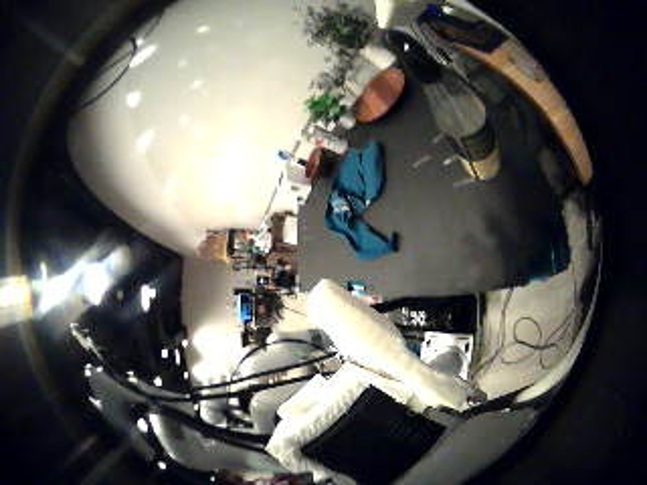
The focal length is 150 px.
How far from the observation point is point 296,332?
0.540 metres

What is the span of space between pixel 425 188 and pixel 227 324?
5.370 metres

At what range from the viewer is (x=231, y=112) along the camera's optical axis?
649 mm

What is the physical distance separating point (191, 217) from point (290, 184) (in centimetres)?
185.8

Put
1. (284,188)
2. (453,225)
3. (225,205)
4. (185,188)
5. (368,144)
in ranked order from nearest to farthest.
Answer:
(453,225), (368,144), (284,188), (185,188), (225,205)

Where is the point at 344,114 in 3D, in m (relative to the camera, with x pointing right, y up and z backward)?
(0.097, 0.507, -0.514)

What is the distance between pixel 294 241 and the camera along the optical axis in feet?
5.213

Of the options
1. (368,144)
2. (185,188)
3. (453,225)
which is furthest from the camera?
(185,188)

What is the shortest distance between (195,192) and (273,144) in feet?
3.587

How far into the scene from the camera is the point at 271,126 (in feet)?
2.627

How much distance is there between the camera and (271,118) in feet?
2.446

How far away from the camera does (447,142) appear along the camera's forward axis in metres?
0.250

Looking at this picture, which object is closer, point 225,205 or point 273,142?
point 273,142

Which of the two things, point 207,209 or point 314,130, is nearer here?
point 314,130

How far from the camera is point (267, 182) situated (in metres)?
1.330

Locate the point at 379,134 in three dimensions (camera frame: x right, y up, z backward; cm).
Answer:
(20.7, 37.0, -46.1)

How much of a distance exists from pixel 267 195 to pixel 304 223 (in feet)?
2.502

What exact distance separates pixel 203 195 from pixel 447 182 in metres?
1.923

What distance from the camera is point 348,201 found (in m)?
0.540

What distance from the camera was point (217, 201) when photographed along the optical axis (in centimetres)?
150.4

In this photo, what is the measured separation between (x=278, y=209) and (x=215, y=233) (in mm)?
1323

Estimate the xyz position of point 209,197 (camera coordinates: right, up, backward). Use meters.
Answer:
(-1.216, 0.452, -1.417)
